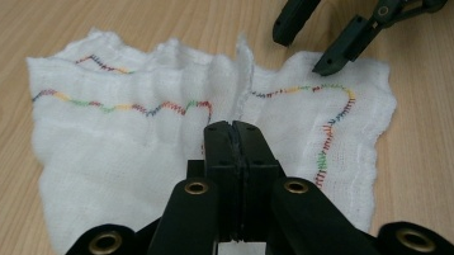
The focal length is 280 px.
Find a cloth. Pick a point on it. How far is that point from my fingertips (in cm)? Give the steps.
Where the fingertips would meet: at (222, 140), depth ≈ 10.8 cm
Cloth: at (127, 103), depth ≈ 19.2 cm
Ahead = object depth − fingertip depth = 19.2 − 10.8 = 8.4 cm
Right of the fingertips ≈ -6.3 cm
Down from the fingertips ≈ -3.0 cm
Straight-line distance = √(ahead² + right² + down²) = √(8.4² + (-6.3)² + (-3.0)²) = 10.9 cm
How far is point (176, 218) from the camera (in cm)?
6.6
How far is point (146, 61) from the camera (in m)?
0.213
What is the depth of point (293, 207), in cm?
7.0
